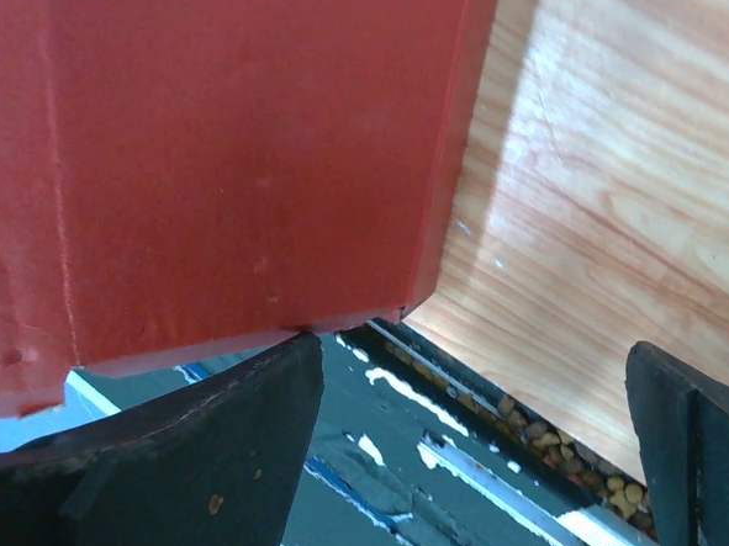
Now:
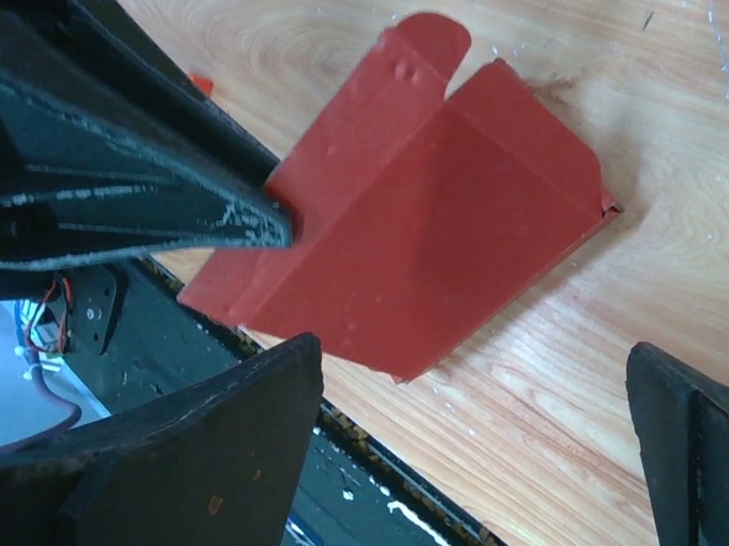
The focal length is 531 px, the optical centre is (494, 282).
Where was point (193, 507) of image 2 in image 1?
on the gripper
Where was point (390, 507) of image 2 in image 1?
[370, 376]
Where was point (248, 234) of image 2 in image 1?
out of view
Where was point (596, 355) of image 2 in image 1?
out of view
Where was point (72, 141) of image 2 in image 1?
out of view
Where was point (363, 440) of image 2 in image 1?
hidden
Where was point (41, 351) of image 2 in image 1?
out of view
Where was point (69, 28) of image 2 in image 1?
out of view
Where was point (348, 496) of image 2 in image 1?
hidden
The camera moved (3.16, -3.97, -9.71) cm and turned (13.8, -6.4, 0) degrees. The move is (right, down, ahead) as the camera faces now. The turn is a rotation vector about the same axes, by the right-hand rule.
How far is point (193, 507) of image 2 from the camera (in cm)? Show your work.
In image 1: it moves with the camera, so can't triangulate
Depth by eye ≈ 8.6 cm
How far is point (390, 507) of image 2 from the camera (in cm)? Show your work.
In image 1: (370, 376)
Lens distortion: small
Without the rotation = (370, 376) rotated by (-13.8, 6.4, 0) degrees = (425, 513)
Parallax in x = 425 - 390 = 35 px
Pixels from centre = 425 - 494 = -69 px
Depth = (focal length * move right - pixels from centre * move ahead) / parallax = (531 * 3.16 - (-69) * (-9.71)) / 35 = (1677.96 - 669.99) / 35 = 1007.97 / 35 = 28.8 cm
